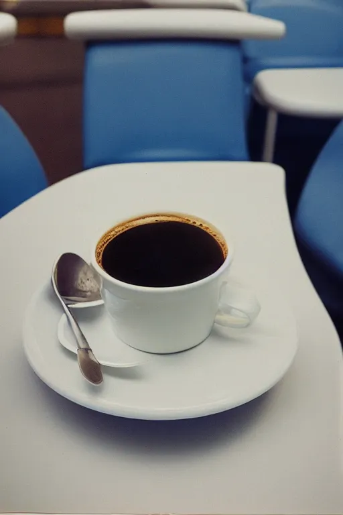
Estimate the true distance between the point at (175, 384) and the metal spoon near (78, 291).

~3.7 inches

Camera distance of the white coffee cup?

I'd say 15.9 inches.

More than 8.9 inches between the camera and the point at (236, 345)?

Yes.

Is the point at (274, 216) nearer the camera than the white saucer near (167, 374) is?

No.

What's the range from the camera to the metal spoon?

18.0 inches.

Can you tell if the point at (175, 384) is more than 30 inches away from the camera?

No.

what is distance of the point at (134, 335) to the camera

Somewhere near 16.6 inches.

